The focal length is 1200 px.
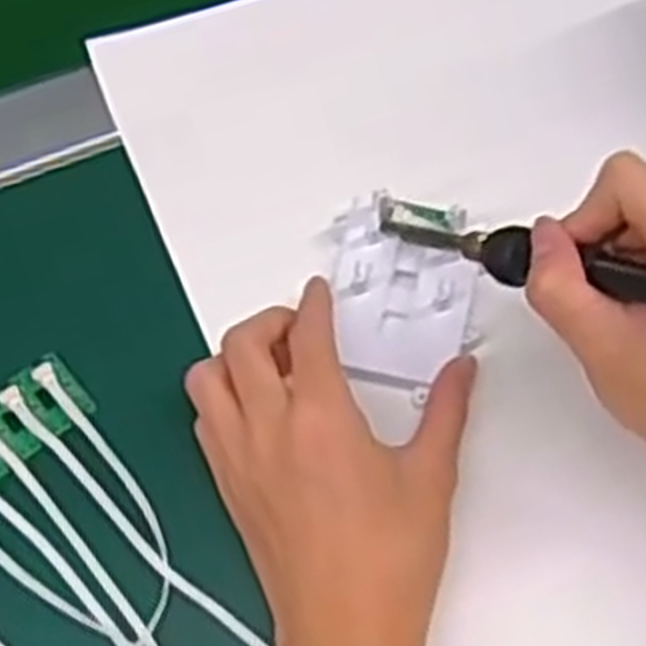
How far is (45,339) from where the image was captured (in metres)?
0.512

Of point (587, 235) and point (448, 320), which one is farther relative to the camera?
point (448, 320)

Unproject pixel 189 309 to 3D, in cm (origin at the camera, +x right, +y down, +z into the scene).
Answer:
(-5.6, -0.5, 51.7)

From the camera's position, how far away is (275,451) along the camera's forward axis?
44.0 cm

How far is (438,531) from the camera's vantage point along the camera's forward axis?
0.437 metres

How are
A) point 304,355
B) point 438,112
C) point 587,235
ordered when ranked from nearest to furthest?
1. point 587,235
2. point 304,355
3. point 438,112

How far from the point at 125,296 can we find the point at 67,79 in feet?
0.358

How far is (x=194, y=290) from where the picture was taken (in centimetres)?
52.2

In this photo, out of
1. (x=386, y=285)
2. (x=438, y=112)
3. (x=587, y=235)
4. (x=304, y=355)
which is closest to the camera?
(x=587, y=235)

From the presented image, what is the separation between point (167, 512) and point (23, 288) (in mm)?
119

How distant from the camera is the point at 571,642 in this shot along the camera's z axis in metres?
0.448

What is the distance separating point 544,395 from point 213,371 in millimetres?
136

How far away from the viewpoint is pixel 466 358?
0.491 m

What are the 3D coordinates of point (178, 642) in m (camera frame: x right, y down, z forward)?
(-0.055, 0.122, 0.455)

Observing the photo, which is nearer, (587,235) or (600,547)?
(587,235)

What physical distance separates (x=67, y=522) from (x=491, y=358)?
0.183 m

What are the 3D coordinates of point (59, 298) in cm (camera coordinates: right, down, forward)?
(-11.1, -1.0, 52.1)

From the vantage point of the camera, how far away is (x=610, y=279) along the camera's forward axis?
40.7cm

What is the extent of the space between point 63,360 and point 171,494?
0.075m

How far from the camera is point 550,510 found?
0.472 m

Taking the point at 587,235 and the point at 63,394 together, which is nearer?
the point at 587,235

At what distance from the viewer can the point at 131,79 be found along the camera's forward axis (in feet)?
1.840

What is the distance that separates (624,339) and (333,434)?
0.110m
